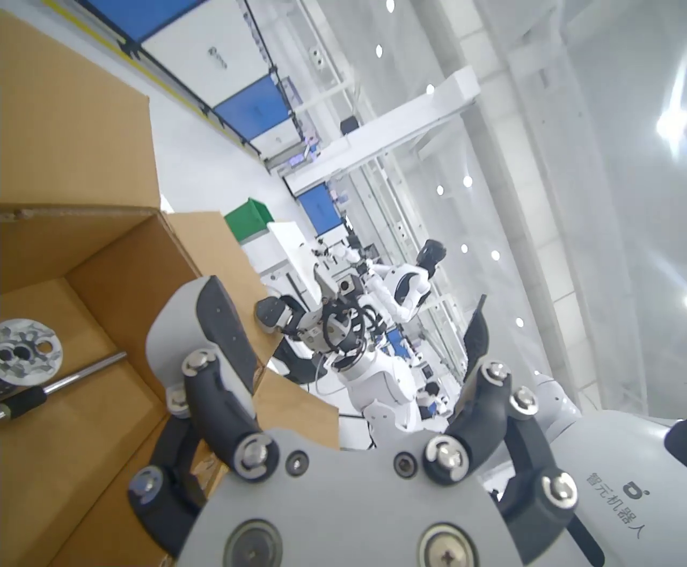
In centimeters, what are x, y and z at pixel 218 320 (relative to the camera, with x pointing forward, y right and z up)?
(8.7, -4.5, -1.3)

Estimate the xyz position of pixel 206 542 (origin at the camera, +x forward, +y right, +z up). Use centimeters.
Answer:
(4.4, -2.7, -4.8)

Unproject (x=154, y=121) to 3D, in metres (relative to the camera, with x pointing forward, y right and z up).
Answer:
(2.049, -1.656, 1.361)

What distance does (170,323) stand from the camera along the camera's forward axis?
0.249ft

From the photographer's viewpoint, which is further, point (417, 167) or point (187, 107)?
point (417, 167)

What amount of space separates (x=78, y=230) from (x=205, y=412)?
27.1cm

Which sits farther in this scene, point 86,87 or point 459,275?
point 459,275

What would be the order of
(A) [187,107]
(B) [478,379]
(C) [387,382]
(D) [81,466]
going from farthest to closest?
(A) [187,107] > (C) [387,382] > (D) [81,466] > (B) [478,379]

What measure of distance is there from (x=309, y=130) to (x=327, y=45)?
4.974 feet

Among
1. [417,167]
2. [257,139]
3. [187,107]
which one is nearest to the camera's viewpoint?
[187,107]

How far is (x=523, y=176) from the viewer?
4174mm

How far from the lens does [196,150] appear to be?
2.571 m

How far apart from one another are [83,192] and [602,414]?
684mm

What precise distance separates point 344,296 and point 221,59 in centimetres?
346.1

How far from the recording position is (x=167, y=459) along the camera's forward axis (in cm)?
6.9

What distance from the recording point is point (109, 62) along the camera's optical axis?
171.9 cm

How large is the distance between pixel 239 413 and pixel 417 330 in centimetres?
698.1

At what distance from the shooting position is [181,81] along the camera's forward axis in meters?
2.556

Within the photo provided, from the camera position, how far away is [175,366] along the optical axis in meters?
0.073

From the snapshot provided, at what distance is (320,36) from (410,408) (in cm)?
635.0

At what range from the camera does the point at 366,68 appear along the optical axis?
473.2 cm

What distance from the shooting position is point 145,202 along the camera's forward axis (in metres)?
0.253
